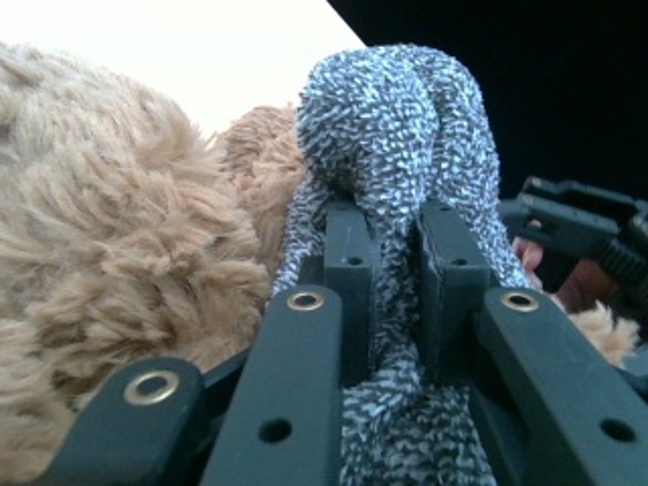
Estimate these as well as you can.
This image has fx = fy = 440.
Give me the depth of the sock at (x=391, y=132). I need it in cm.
around 10 centimetres
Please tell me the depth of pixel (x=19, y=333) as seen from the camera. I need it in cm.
around 11 centimetres
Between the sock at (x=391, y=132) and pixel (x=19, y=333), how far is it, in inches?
around 4 inches
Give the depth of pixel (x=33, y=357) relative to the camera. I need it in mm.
around 109 millimetres
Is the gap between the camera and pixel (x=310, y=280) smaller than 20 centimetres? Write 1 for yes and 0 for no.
1
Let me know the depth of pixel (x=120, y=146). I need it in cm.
around 13 centimetres
